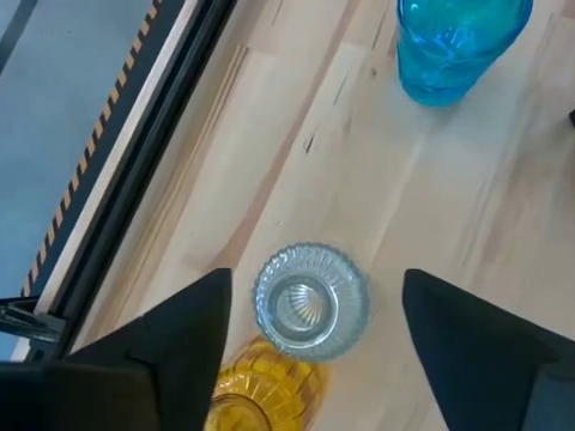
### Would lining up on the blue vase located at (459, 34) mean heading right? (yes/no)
Yes.

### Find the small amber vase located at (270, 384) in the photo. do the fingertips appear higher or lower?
The fingertips are higher in the photo.

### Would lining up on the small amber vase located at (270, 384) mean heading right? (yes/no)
No.

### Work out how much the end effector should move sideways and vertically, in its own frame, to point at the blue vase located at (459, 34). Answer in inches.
You'd move 3.1 inches right and 3.1 inches up.

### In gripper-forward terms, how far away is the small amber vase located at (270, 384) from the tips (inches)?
Looks like 2.0 inches.

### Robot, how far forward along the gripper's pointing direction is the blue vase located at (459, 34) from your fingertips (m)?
Still 0.127 metres.

